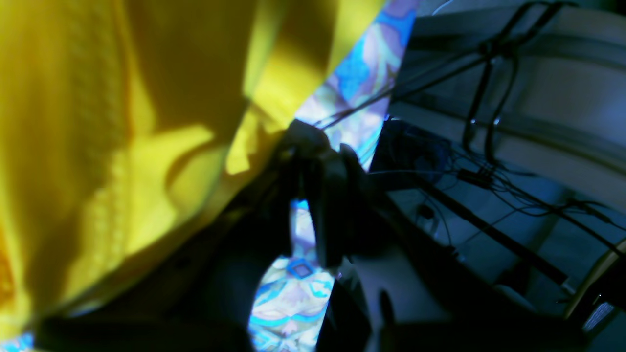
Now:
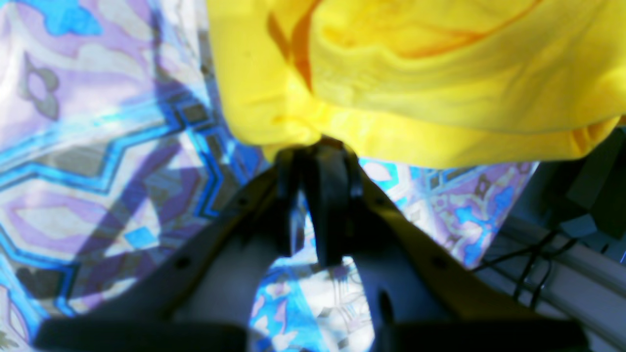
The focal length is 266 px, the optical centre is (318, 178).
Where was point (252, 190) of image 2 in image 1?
on the gripper
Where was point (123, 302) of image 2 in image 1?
on the gripper
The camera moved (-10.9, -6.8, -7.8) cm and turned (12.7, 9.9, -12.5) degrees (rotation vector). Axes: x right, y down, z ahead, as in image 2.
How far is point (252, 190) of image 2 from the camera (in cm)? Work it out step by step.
Match in image 1: it moves with the camera, so can't triangulate
Estimated depth ≈ 8.9 cm
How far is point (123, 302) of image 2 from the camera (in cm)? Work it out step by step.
Match in image 1: it moves with the camera, so can't triangulate
Estimated depth ≈ 5.1 cm
